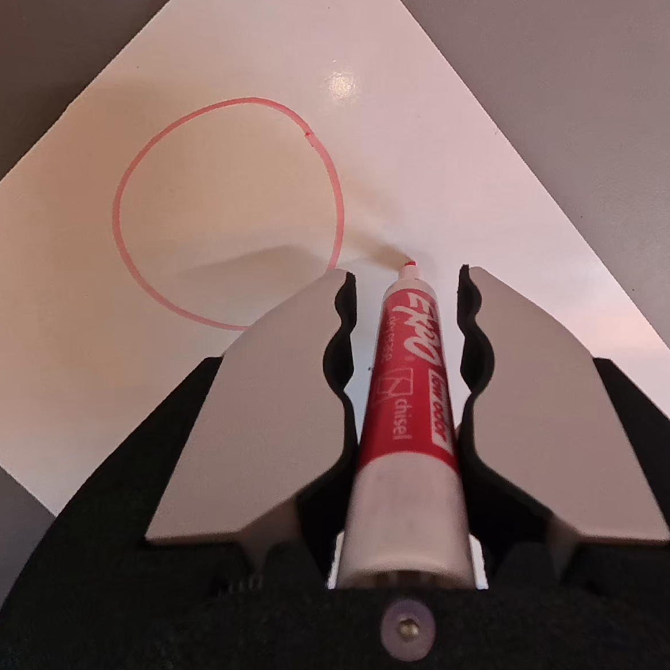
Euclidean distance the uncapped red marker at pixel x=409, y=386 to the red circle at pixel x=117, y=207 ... 14.0 centimetres
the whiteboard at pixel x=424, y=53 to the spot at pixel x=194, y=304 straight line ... 12.1 centimetres
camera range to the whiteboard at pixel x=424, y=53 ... 14.5 centimetres
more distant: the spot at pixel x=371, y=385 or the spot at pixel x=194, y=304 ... The spot at pixel x=194, y=304
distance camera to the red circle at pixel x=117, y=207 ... 17.8 centimetres
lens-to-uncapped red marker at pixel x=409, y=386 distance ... 8.7 centimetres
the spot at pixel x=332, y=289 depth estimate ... 11.8 centimetres
